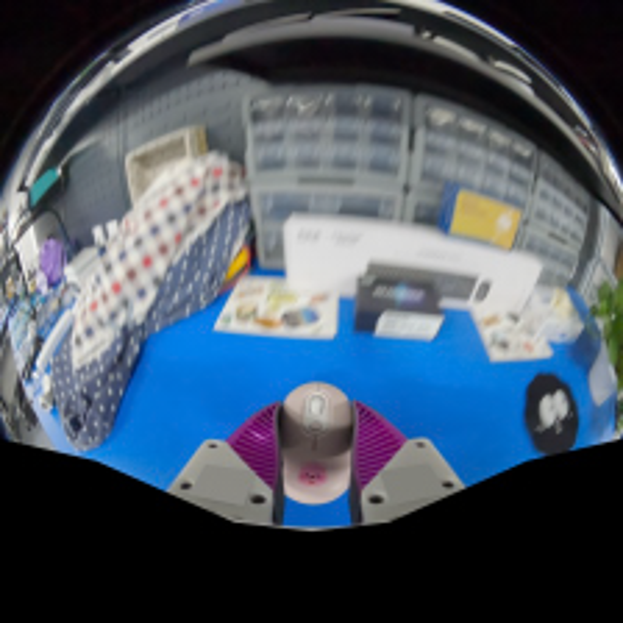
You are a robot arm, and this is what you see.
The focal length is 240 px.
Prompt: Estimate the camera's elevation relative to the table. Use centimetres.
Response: Around 29.0 cm

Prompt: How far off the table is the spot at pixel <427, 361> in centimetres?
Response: Around 0.0 cm

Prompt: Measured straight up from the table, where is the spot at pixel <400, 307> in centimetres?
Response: Around 5.2 cm

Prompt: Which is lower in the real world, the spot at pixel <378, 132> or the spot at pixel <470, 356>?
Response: The spot at pixel <470, 356>

